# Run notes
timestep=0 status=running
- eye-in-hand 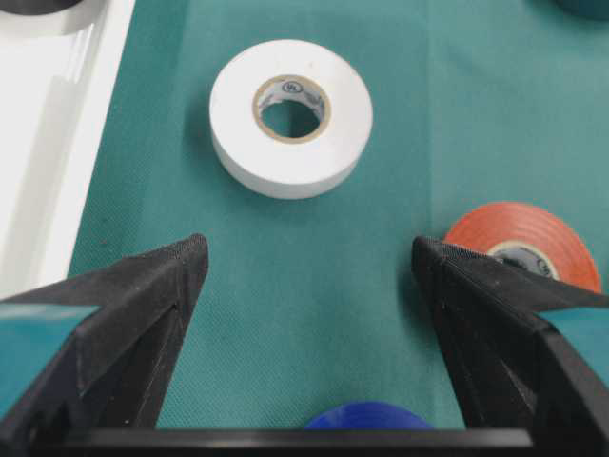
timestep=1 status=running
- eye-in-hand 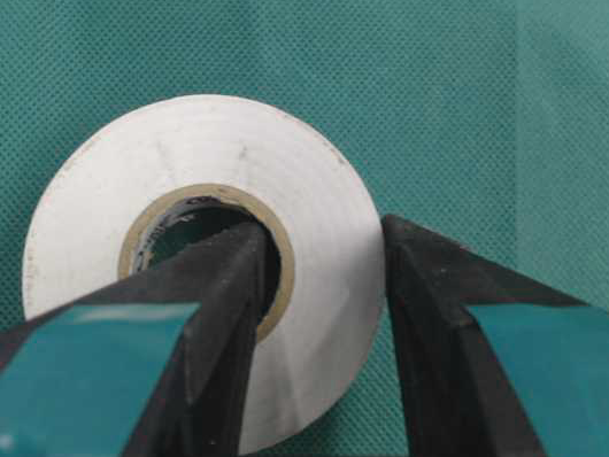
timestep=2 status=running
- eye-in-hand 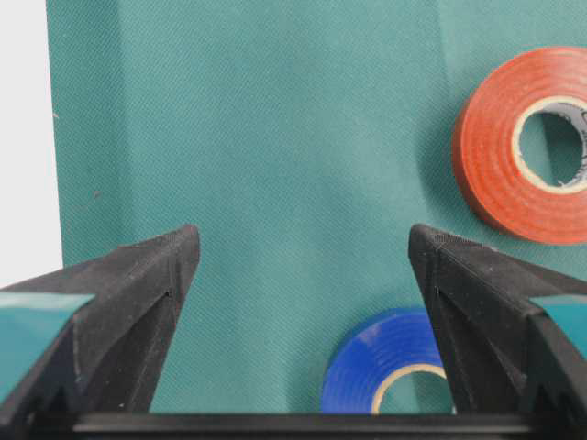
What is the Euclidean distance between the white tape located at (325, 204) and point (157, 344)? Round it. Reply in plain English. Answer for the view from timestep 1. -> About 7 cm, straight-line.
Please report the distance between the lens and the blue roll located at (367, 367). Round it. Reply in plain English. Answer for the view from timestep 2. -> Looks like 21 cm.
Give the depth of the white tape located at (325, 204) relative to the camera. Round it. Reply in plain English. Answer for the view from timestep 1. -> Depth: 15 cm.
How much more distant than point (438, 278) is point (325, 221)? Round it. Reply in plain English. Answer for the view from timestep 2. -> Point (325, 221) is 10 cm farther back.
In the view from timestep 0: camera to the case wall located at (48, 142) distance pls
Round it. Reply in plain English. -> Roughly 28 cm from the viewpoint.
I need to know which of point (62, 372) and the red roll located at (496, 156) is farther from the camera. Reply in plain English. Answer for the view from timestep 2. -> My answer is the red roll located at (496, 156).
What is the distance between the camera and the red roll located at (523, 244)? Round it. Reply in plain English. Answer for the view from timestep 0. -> Roughly 27 cm.
